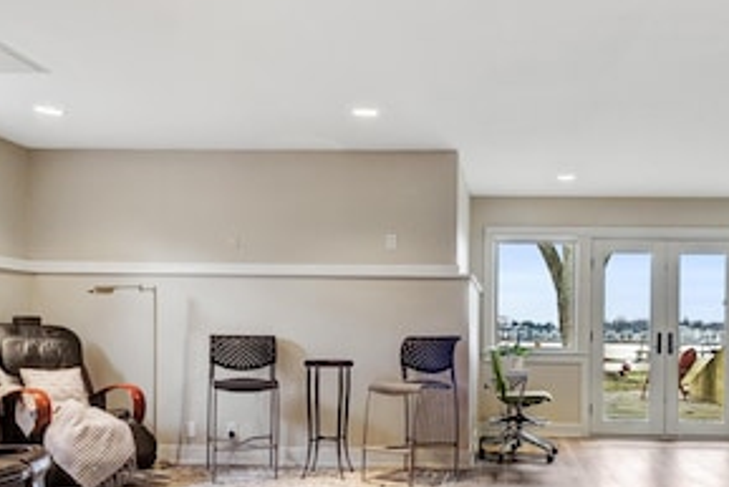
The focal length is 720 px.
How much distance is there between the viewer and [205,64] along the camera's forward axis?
4158 millimetres

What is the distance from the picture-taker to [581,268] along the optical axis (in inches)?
279

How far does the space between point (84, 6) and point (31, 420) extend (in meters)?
2.39

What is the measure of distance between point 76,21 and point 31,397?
2.19 m

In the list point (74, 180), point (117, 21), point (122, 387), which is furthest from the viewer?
point (74, 180)

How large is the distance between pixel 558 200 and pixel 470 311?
2214 mm

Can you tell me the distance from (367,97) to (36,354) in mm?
2869

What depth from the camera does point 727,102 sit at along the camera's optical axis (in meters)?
4.18

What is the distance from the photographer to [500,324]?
23.8 ft

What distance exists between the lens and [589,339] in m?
6.97

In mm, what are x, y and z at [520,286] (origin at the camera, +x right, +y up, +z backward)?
(1628, -448, -7270)

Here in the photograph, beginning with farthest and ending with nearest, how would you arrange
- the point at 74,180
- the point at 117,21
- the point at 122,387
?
the point at 74,180 → the point at 122,387 → the point at 117,21

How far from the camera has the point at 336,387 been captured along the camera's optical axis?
5.50m

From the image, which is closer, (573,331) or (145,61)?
(145,61)

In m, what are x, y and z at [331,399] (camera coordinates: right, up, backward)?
(-0.23, -1.21, -5.49)

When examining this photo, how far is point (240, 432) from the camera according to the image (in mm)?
5566

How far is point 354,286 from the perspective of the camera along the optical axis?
5597 mm

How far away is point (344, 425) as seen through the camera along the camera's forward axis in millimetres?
5408

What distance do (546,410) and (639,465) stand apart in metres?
1.85

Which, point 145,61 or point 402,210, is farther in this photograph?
point 402,210

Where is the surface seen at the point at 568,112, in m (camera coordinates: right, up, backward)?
(1.30, 0.80, -4.54)

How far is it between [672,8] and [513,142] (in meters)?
2.24
